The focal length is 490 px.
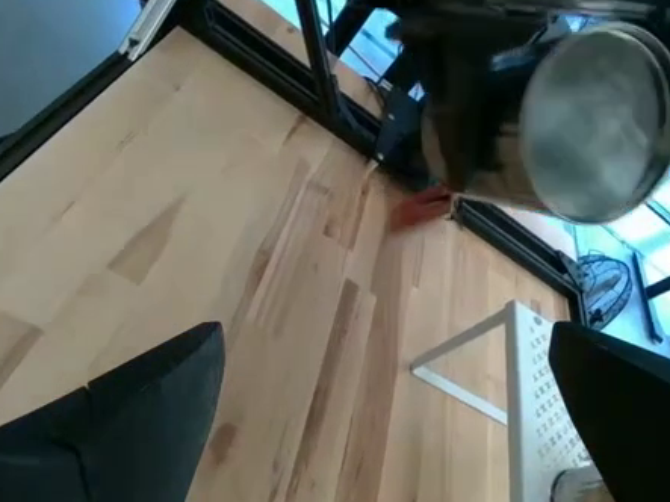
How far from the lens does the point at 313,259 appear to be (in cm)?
54.6

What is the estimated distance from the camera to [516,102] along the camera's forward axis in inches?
7.43

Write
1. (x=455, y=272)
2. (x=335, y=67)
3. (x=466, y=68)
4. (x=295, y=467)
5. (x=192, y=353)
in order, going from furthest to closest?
1. (x=335, y=67)
2. (x=455, y=272)
3. (x=295, y=467)
4. (x=466, y=68)
5. (x=192, y=353)

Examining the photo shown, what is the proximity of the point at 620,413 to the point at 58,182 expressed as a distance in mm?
459

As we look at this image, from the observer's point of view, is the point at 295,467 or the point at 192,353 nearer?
the point at 192,353

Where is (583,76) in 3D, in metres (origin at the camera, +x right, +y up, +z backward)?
(0.097, 0.068, -0.188)

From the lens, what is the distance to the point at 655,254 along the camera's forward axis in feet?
12.064

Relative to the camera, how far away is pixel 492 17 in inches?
7.14

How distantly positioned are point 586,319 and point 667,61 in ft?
2.209

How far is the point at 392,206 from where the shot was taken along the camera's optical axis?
676mm

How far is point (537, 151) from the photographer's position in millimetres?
191

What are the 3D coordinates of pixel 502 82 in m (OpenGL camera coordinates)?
(0.068, 0.068, -0.194)

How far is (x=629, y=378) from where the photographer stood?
3.13 inches

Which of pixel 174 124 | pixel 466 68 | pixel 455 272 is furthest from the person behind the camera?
pixel 455 272

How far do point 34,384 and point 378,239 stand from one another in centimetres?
40.1

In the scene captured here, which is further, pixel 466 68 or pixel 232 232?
pixel 232 232

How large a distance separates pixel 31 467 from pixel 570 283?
0.878 meters

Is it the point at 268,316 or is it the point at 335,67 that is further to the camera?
the point at 335,67

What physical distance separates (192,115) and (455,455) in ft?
1.548

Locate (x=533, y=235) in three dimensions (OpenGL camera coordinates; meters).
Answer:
(0.342, 0.027, -0.831)

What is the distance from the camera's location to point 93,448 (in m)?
0.060

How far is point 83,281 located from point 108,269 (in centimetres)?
2.2

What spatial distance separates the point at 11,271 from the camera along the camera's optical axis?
37.1 centimetres
